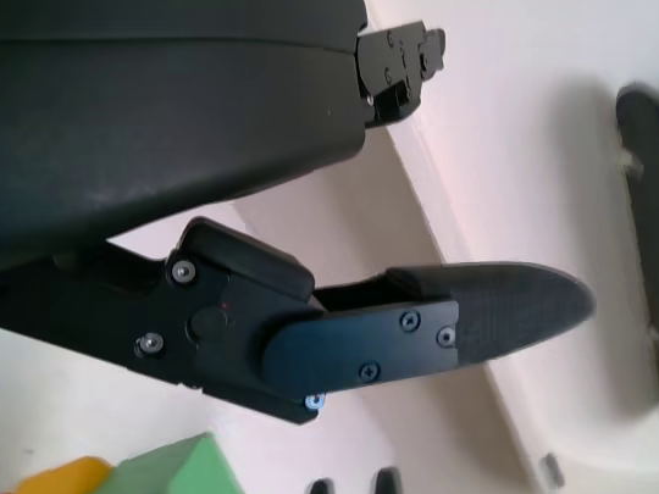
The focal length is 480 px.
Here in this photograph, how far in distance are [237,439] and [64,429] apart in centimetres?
19.6

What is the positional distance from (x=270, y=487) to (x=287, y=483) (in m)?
0.037

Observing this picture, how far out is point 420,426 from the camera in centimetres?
80.7

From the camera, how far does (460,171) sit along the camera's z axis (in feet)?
1.877

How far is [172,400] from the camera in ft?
1.264

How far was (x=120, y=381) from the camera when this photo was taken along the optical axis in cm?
34.2

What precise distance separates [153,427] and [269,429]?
0.179m

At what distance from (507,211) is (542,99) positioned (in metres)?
0.135

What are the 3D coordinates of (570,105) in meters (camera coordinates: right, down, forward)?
(0.266, -0.156, 0.532)

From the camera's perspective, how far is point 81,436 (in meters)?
0.291

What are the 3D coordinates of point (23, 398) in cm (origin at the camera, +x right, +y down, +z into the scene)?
(-17.5, 8.7, 26.8)

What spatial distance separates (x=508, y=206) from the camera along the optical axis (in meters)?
0.589

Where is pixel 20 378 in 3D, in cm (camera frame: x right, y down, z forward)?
(-17.9, 7.6, 27.1)

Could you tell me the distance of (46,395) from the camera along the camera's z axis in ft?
0.924

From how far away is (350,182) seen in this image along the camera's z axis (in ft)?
2.003

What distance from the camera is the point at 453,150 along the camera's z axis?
0.561m
